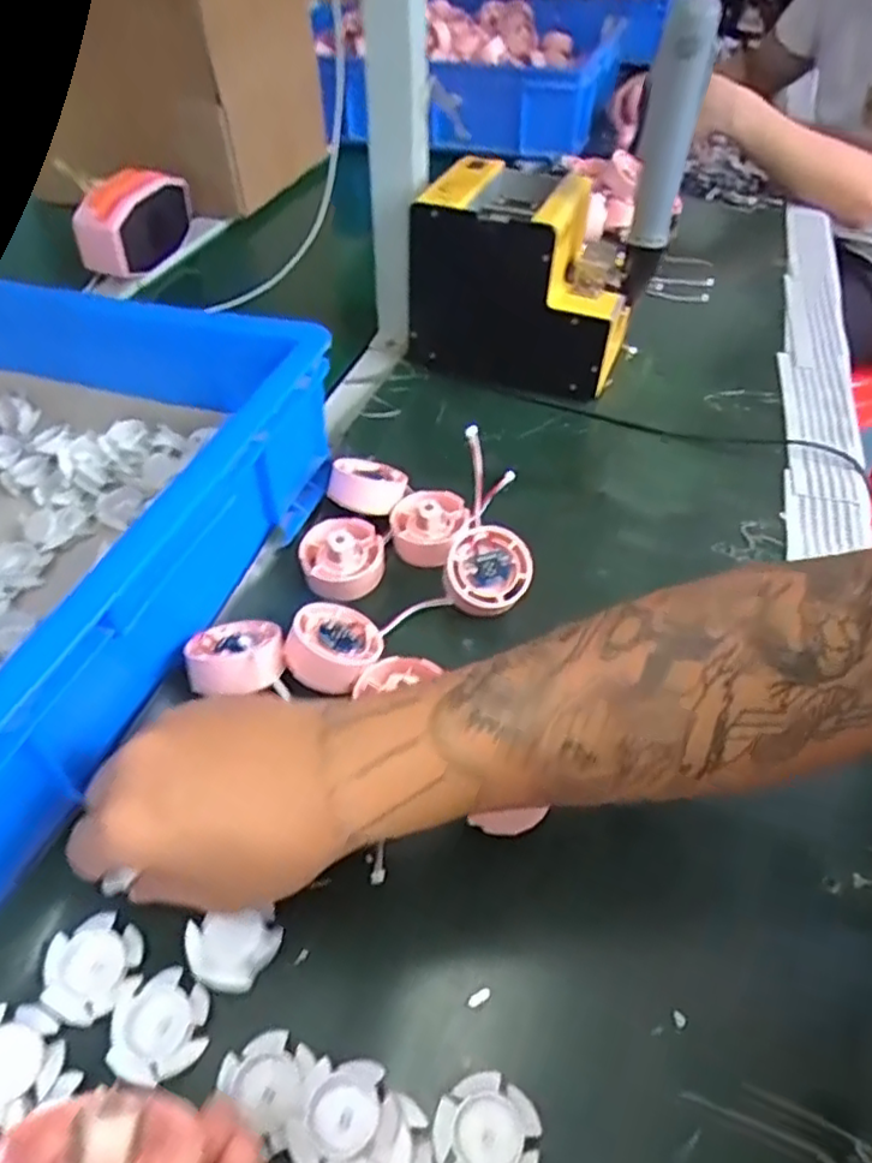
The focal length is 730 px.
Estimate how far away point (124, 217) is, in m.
0.82
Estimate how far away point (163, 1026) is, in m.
0.31
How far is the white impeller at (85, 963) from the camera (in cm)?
32.8
